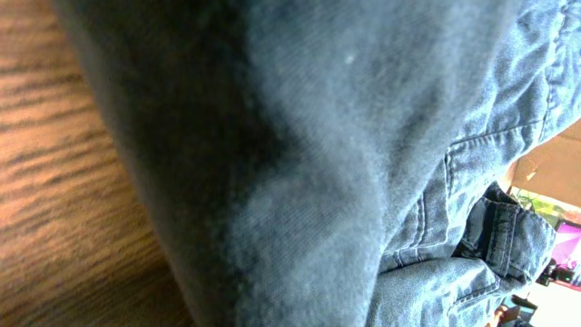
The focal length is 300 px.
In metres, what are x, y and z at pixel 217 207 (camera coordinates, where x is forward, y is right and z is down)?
(0.065, -0.016, 0.010)

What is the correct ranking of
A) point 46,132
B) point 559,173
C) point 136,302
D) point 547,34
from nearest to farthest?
point 46,132 → point 136,302 → point 547,34 → point 559,173

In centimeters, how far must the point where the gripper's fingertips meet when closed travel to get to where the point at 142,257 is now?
4.4

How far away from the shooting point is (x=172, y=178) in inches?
2.49

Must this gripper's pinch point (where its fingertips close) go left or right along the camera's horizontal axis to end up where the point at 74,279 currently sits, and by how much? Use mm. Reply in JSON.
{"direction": "left", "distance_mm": 46}

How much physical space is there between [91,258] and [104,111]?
0.108 feet

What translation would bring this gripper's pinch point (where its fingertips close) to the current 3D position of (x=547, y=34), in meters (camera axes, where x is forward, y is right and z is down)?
(0.069, 0.145, -0.107)

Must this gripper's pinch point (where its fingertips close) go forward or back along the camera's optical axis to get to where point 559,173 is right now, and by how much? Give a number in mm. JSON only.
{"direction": "forward", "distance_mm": 500}

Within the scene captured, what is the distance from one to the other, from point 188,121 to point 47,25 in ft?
0.088

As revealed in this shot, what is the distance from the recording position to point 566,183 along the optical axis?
1.950 ft

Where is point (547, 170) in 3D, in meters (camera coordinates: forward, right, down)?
(0.608, 0.535, 0.013)

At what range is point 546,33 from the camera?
0.163 meters

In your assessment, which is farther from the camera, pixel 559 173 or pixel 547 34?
pixel 559 173

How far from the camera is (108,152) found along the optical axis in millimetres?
60

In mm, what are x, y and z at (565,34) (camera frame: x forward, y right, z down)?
(168, 157, -75)

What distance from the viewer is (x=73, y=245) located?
0.061 metres

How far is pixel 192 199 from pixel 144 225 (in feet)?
0.056

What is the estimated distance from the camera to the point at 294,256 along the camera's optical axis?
0.236 feet

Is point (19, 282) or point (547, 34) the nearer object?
point (19, 282)

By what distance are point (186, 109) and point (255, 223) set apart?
0.096 feet

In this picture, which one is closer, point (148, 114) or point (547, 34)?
point (148, 114)

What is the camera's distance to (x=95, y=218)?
0.063 meters

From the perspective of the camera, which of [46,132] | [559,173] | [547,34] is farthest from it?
[559,173]

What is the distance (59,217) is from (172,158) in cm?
2.4

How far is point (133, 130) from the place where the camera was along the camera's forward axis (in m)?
0.059

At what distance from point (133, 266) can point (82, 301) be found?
12mm

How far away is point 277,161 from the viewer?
68 mm
